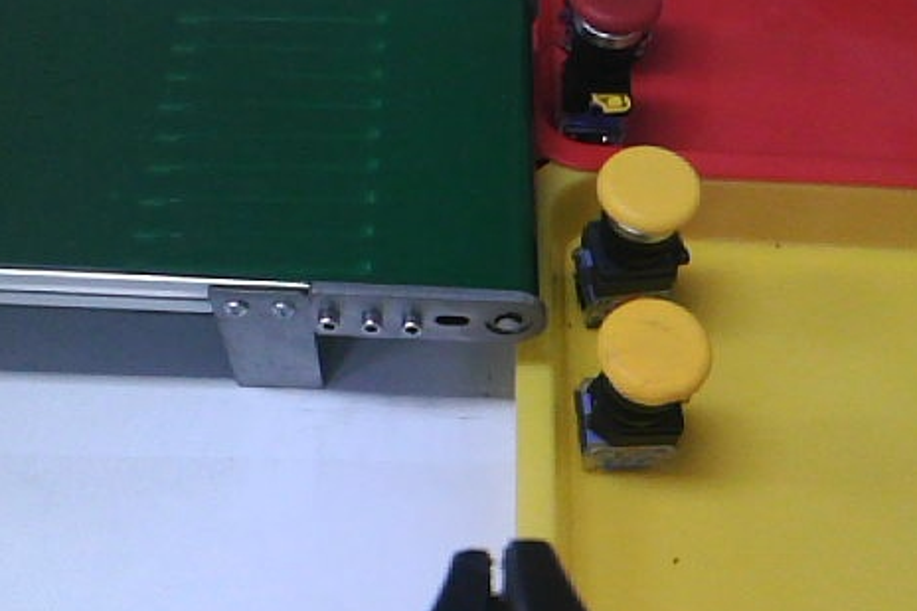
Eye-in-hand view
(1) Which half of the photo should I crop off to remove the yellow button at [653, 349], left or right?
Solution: right
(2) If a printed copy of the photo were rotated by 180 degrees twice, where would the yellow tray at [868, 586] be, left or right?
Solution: right
